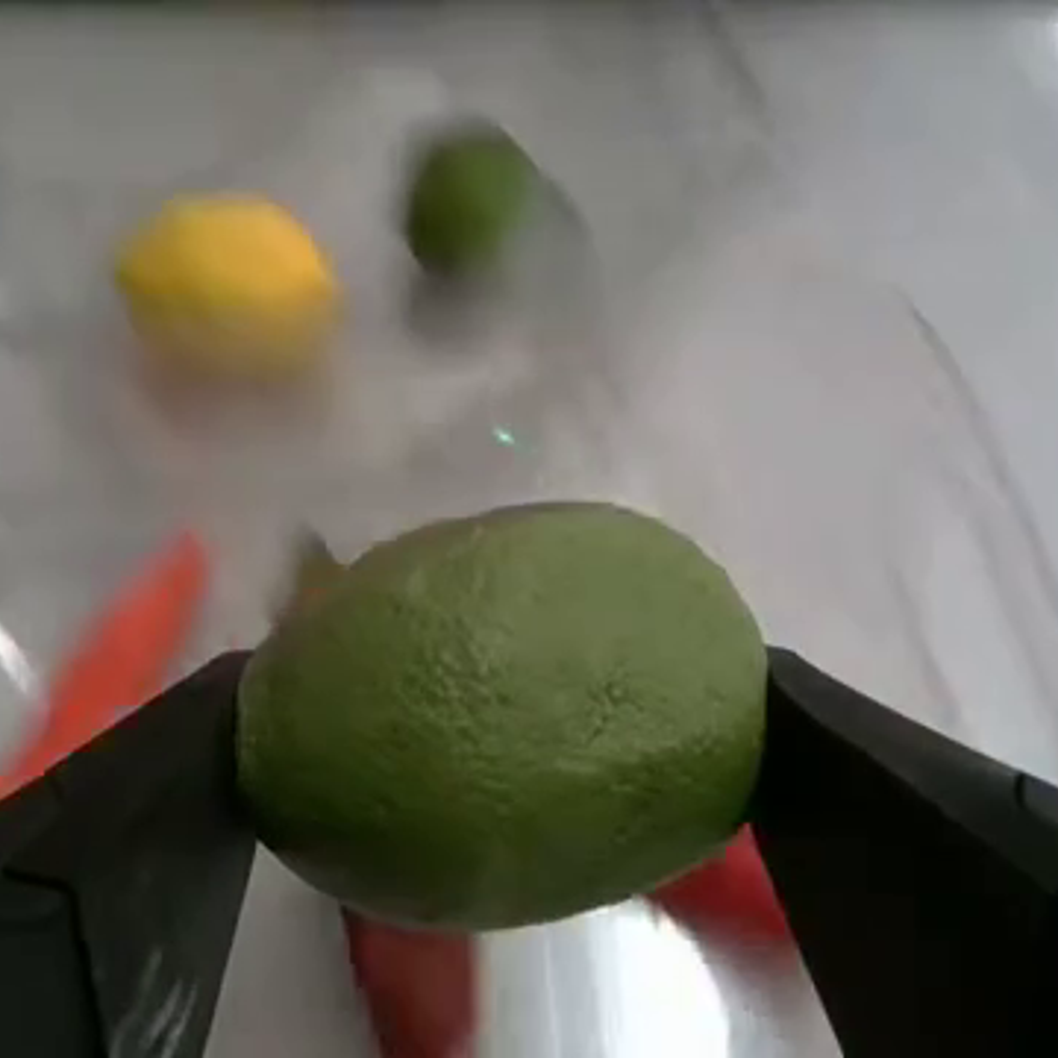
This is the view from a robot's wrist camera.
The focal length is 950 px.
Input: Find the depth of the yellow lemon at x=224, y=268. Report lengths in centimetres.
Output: around 31.1 cm
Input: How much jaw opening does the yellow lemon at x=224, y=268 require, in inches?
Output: around 2.9 in
